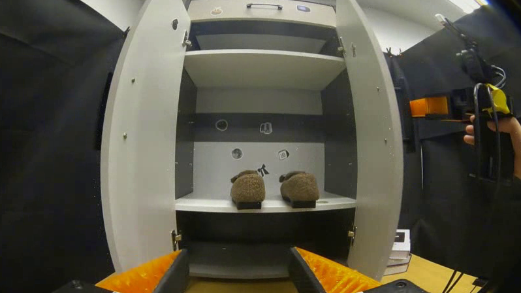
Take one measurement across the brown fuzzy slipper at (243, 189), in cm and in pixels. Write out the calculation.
Real size ≈ 7.4 cm
Edges: (231, 189), (264, 189)
Apparent size = 264 − 231 = 33 px
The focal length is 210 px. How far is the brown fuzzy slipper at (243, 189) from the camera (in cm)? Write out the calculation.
Distance = focal length × real size / apparent size = 210 × 7.4 / 33 = 47.1 cm
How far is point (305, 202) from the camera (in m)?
0.433
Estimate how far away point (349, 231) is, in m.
0.481
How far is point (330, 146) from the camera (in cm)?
69.7
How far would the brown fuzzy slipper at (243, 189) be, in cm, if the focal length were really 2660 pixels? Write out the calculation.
Distance = focal length × real size / apparent size = 2660 × 7.4 / 33 = 596.5 cm
